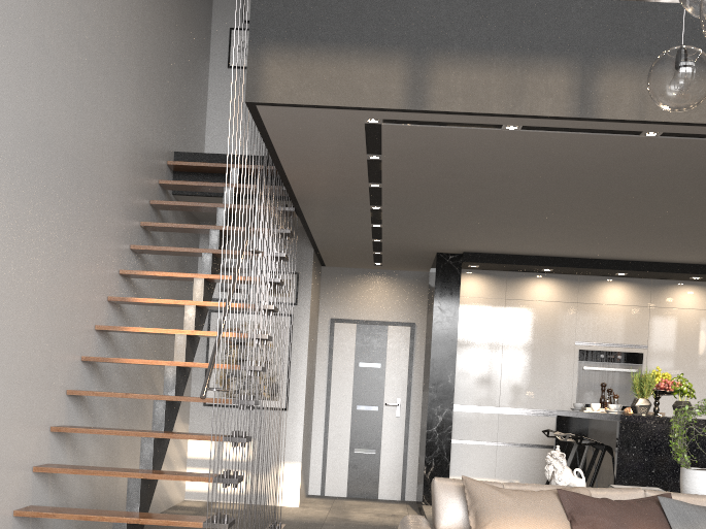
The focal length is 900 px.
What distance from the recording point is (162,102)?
7.80m

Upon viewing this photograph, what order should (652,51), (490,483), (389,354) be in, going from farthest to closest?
(389,354) → (652,51) → (490,483)

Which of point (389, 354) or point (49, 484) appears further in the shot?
point (389, 354)

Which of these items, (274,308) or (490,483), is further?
(274,308)

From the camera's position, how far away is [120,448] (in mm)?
6736

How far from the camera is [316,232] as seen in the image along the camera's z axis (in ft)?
27.6

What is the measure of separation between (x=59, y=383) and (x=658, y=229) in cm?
475

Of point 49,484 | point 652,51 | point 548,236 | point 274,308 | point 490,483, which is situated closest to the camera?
point 490,483

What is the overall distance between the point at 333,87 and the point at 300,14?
1.34 ft

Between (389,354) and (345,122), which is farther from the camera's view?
(389,354)

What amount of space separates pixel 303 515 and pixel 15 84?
5034 mm

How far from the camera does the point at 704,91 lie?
2.71 m

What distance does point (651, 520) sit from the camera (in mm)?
3736

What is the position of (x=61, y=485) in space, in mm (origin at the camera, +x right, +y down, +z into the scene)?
(-1823, 1369, 5495)

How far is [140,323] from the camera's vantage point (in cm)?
725

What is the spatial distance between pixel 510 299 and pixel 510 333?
0.35 m

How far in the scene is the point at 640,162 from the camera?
548cm

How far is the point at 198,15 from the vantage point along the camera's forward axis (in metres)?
9.09

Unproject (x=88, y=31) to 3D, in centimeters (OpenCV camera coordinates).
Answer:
(-166, -144, 593)

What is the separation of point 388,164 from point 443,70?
1.15 meters

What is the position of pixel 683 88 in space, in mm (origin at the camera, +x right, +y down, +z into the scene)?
(949, -497, 2695)

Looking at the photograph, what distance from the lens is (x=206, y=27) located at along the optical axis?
9.49m

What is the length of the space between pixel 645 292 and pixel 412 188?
3.93 m
